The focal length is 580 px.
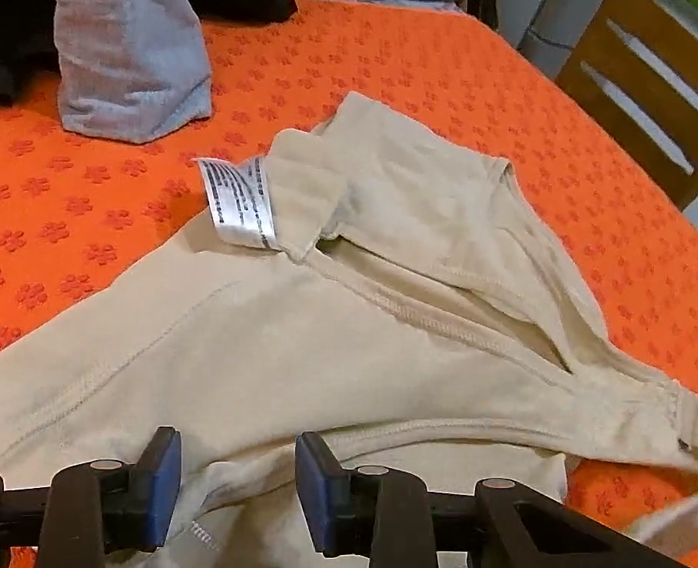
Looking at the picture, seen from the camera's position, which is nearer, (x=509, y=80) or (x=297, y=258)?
(x=297, y=258)

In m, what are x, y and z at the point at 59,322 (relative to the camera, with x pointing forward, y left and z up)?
(0.155, 0.085, -0.011)

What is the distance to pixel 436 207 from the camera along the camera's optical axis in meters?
0.270

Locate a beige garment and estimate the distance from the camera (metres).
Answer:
(246, 339), 0.176 metres

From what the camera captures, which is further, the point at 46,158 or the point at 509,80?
the point at 509,80

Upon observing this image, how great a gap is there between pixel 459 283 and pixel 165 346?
12.2 centimetres

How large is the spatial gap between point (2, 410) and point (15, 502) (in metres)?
0.057

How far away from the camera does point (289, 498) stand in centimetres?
16.2

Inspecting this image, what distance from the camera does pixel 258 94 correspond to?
31.7 cm

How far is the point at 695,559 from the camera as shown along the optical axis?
0.222 meters

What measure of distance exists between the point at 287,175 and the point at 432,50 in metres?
0.300

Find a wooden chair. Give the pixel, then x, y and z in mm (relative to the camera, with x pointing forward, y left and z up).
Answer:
(662, 85), at (962, -627, 381)

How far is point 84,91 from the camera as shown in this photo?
0.235 m

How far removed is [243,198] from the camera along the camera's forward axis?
0.689 feet

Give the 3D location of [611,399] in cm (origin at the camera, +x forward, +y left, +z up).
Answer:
(24.3, -12.3, -5.0)

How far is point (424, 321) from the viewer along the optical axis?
209 millimetres

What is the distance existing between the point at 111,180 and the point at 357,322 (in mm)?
124

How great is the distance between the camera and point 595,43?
1035 mm

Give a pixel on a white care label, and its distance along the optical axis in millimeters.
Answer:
(237,204), 207 millimeters

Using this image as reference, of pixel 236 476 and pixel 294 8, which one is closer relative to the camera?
pixel 236 476
